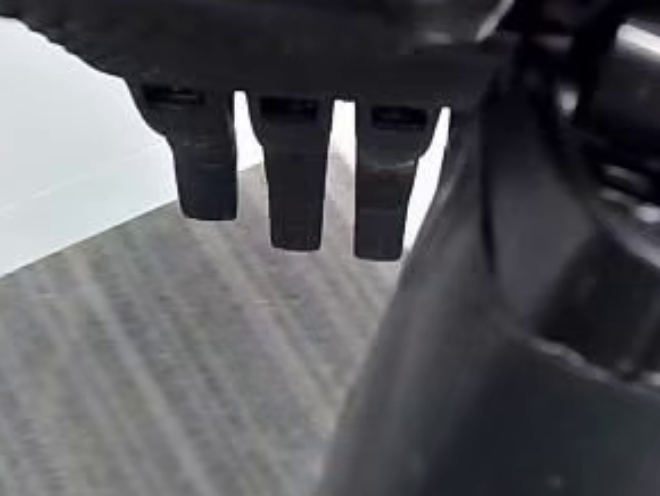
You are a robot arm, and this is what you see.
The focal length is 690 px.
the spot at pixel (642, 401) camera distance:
5.2 cm
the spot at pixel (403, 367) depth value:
6.3 cm
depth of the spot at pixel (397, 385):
6.4 cm
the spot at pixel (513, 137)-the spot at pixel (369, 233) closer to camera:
the spot at pixel (513, 137)
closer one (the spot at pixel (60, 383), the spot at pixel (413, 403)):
the spot at pixel (413, 403)
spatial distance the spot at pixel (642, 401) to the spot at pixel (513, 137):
2.4 cm
